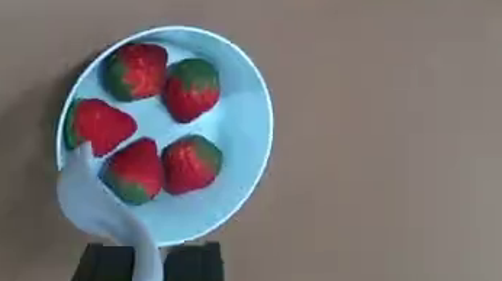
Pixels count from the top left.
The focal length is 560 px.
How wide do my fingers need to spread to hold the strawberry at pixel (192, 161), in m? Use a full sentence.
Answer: The strawberry at pixel (192, 161) measures 0.035 m across.
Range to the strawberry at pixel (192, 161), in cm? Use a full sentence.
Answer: From the viewpoint of this photo, the strawberry at pixel (192, 161) is 31.9 cm away.
